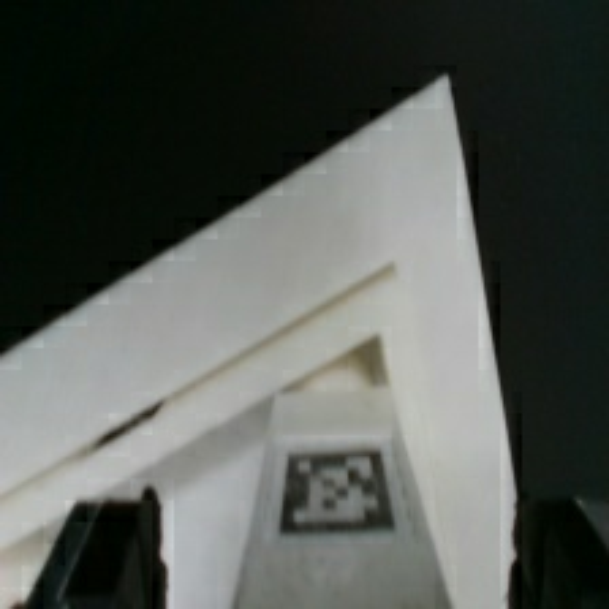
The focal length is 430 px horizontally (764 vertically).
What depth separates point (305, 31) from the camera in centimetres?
13.2

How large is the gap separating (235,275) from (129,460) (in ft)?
0.133

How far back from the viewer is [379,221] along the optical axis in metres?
0.108

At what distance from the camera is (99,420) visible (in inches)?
4.60

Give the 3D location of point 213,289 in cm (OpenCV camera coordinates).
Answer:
(-2.5, -0.1, 11.2)

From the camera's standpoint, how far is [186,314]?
113 mm

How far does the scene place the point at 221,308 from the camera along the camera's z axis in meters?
0.112

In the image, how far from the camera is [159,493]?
0.473 ft

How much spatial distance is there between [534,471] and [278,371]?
90mm

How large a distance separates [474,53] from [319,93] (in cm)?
4.7

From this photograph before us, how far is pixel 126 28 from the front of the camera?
13.3cm

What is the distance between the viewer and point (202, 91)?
0.134 meters

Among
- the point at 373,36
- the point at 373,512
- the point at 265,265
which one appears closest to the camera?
the point at 373,512

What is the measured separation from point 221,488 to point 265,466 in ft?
0.194

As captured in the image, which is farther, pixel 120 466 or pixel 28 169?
pixel 28 169

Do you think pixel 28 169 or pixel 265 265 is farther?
pixel 28 169

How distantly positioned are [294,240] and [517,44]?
78mm

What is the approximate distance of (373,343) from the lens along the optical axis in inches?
4.55

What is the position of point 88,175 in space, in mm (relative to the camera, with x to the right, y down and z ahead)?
(-71, -22, 138)

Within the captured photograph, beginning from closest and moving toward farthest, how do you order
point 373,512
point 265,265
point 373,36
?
point 373,512, point 265,265, point 373,36

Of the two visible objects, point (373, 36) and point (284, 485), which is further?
point (373, 36)

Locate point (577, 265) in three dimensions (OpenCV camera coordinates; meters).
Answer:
(0.084, -0.006, 0.135)

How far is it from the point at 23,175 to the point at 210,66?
65mm
